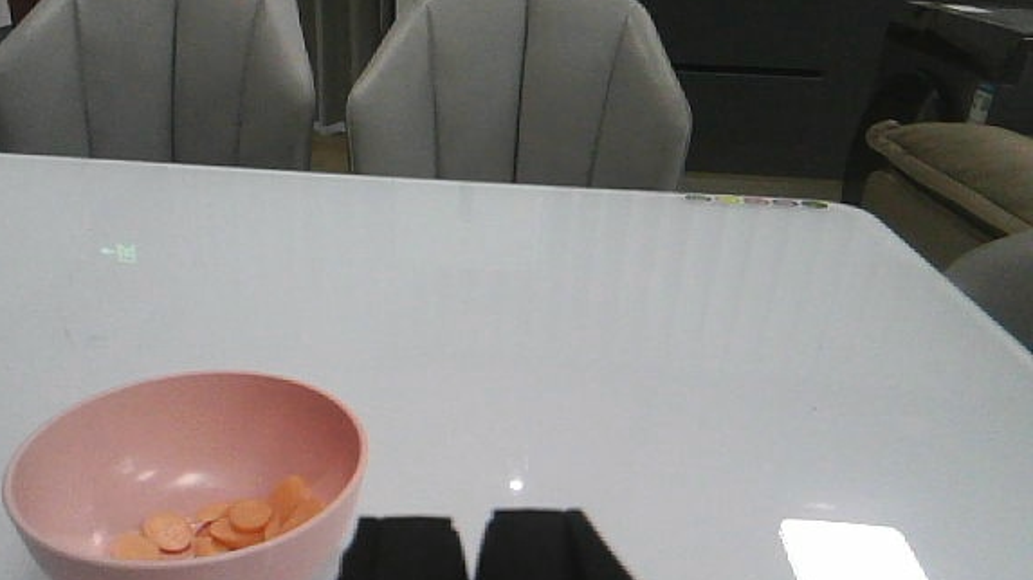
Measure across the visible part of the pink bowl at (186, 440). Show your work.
Real size ≈ 12.3 cm
Opposite edges: (4, 501), (356, 501)
Apparent size = 356 - 4 = 352 px
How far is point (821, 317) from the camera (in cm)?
63.9
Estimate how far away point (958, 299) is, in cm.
68.0
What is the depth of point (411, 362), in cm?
55.1
